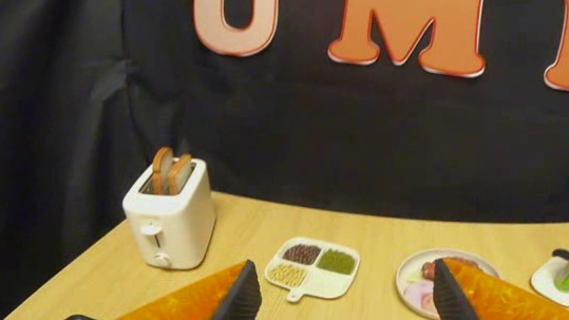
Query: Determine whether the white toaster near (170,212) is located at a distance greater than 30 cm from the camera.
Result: yes
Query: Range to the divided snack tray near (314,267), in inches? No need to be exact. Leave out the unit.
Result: 25
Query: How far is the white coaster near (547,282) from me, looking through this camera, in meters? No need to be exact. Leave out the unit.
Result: 0.49
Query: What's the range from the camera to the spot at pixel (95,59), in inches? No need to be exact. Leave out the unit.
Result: 37
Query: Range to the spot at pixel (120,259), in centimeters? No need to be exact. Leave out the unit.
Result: 65
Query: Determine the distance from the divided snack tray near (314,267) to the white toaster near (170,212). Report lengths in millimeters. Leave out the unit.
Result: 288
